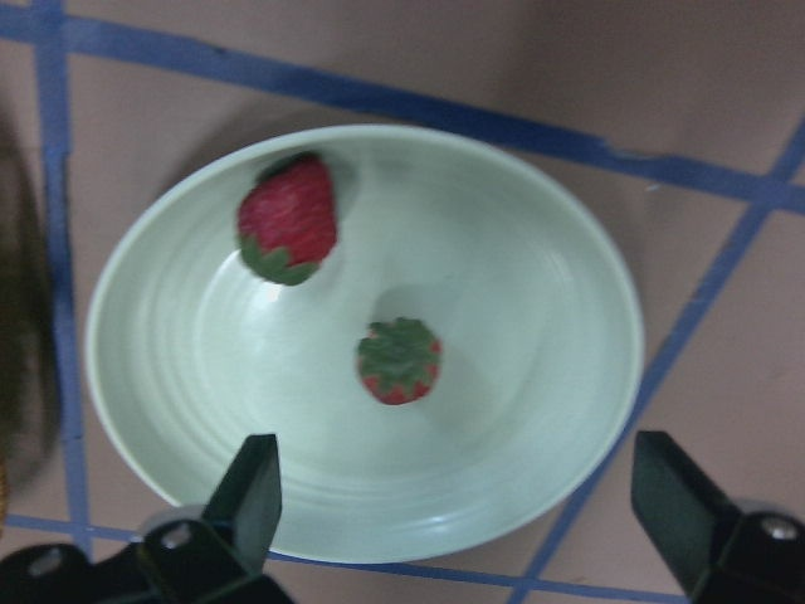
After a 0.042 meters push forward along its pointing axis, is the end effector still shy of the plate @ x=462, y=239? -> Yes
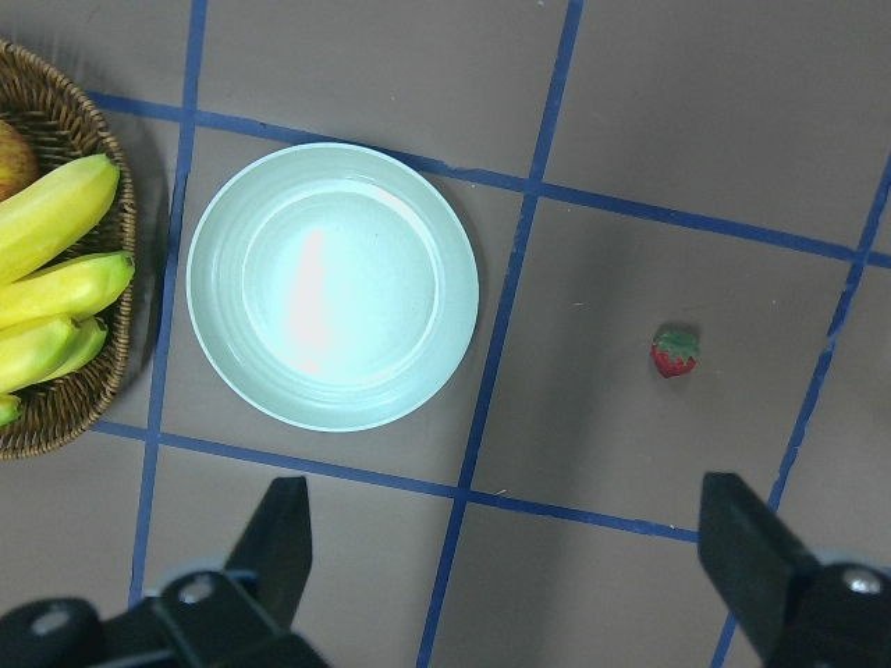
After a 0.2 meters push forward along its pointing axis, is the end effector still shy of the wicker basket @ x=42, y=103? -> Yes
